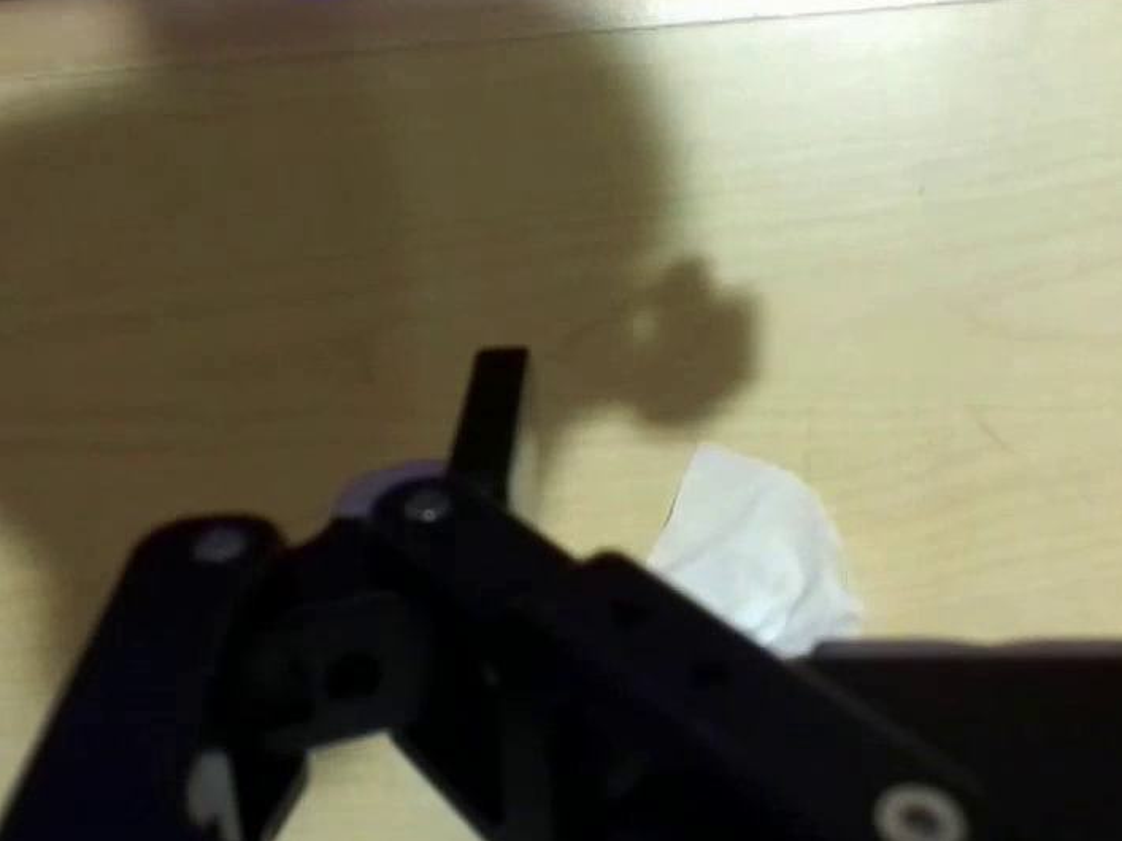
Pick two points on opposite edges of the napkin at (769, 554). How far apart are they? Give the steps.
Real span ~ 8.4 cm
Edges: (676, 493), (861, 616)
Span in the image = sqrt((861 - 676)**2 + (616 - 493)**2) = 222 px
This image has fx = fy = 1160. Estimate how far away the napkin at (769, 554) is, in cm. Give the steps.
Depth = focal length * real span / span in the image = 1160 * 8.4 / 222 = 43.9 cm
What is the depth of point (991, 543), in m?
0.427
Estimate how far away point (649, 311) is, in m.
0.404
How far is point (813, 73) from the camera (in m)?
0.393
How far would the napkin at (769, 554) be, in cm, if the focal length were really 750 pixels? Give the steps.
Depth = focal length * real span / span in the image = 750 * 8.4 / 222 = 28.4 cm
